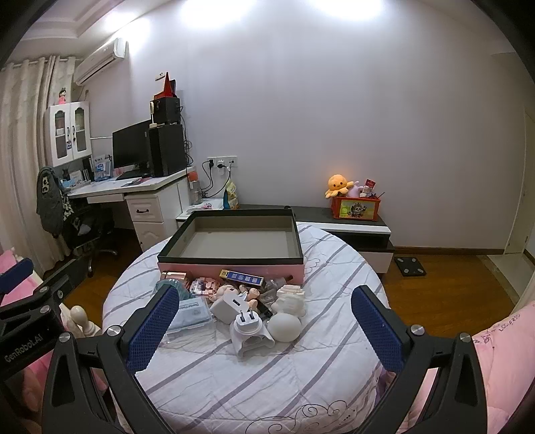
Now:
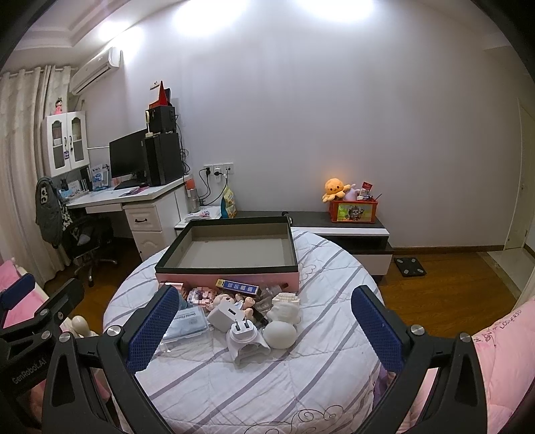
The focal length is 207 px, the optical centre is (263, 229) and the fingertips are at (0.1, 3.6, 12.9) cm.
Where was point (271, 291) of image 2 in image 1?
[275, 283]
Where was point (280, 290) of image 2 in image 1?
[285, 282]
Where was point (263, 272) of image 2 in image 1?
[268, 264]
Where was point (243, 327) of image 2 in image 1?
[248, 318]
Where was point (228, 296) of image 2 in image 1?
[232, 287]
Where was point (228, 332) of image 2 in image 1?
[232, 324]
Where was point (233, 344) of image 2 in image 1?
[237, 335]
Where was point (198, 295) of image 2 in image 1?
[201, 286]
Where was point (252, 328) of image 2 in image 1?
[257, 320]
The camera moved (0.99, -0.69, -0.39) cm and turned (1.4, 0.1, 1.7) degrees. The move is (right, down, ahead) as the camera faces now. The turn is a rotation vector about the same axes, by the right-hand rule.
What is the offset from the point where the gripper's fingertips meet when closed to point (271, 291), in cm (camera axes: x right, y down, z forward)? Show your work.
In image 1: (275, 283)
Lens distortion: small
Without the rotation = (275, 283) rotated by (-1.4, -0.1, -1.7) degrees = (276, 288)
Parallax in x = 276 − 271 = 5 px, too small to triangulate
Depth by eye ≈ 34.9 cm
Right of the camera ≈ 1.3 cm
Down from the camera ≈ 10.9 cm
Offset = (right, down, depth) − fingertips = (1.3, 10.9, 34.9) − (0.1, 3.6, 12.9) = (1.2, 7.3, 22.0) cm
Between the fingers? no
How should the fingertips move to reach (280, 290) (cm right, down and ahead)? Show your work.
In image 1: (285, 282)
Lens distortion: small
Without the rotation = (285, 282) rotated by (-1.4, -0.1, -1.7) degrees = (286, 287)
Parallax in x = 286 − 280 = 6 px, too small to triangulate
Depth by eye ≈ 35.1 cm
Right of the camera ≈ 3.0 cm
Down from the camera ≈ 10.7 cm
Offset = (right, down, depth) − fingertips = (3.0, 10.7, 35.1) − (0.1, 3.6, 12.9) = (2.9, 7.1, 22.2) cm
Between the fingers? no
